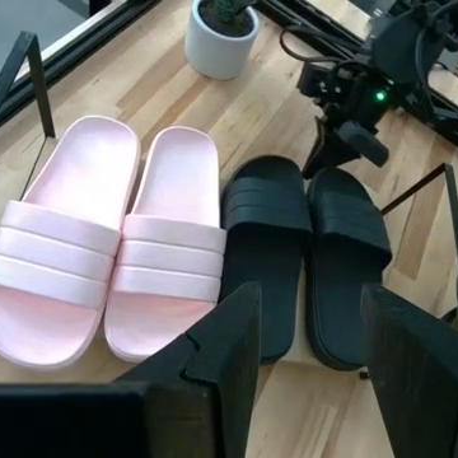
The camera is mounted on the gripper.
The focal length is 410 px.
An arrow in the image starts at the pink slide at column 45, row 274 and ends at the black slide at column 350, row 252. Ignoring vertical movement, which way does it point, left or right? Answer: right
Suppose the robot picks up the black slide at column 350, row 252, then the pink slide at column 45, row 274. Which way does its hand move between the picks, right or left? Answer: left
